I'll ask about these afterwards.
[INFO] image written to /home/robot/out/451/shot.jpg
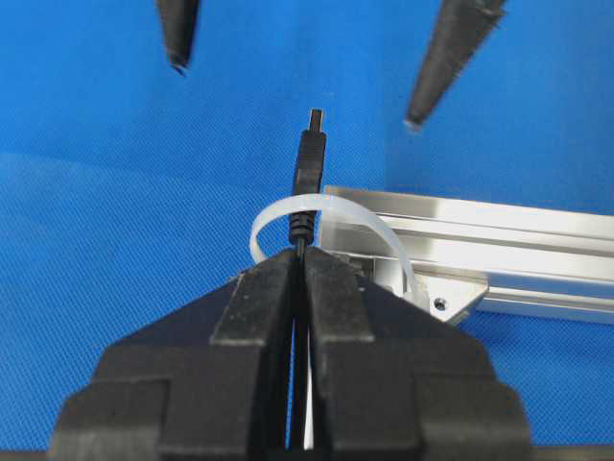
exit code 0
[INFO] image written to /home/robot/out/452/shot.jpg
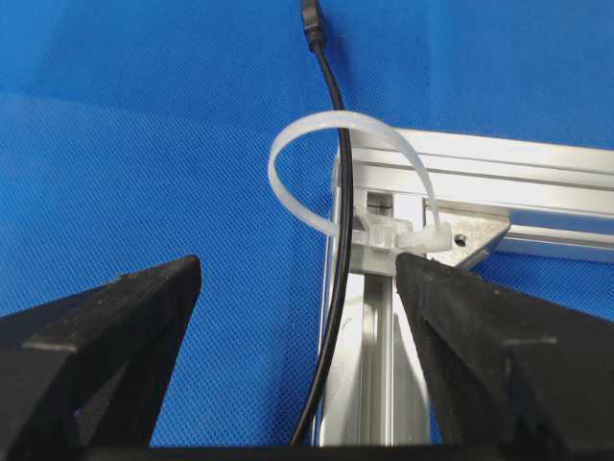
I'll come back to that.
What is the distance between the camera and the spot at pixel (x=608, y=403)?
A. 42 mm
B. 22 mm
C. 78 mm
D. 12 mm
C.
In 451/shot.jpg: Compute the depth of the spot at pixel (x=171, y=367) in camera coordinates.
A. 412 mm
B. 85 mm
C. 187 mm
B.
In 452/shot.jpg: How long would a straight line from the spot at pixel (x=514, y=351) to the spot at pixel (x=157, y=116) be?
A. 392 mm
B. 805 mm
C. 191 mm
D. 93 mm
C.
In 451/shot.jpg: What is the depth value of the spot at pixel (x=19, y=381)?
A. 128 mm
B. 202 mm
B.
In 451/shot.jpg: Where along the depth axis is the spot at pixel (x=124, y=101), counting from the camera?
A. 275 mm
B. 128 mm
A.
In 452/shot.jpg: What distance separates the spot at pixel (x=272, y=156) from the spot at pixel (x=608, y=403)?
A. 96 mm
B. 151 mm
A.
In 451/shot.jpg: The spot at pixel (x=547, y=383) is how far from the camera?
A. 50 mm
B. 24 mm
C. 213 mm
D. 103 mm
C.
